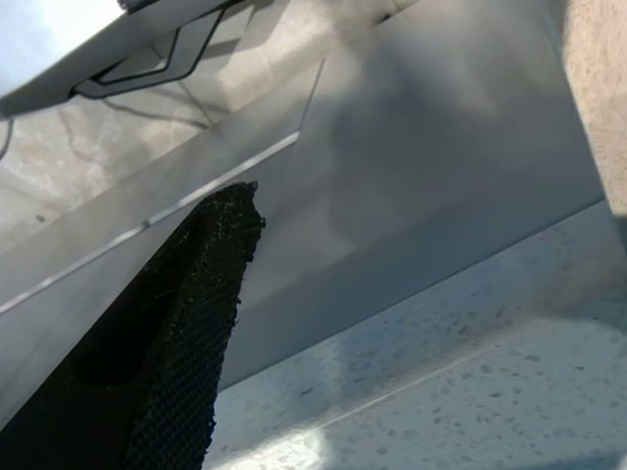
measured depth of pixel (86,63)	30 inches
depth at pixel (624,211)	5 inches
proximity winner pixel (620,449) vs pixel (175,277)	pixel (175,277)
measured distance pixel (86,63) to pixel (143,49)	3 inches
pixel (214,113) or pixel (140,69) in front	pixel (140,69)
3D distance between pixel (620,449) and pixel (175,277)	6 inches
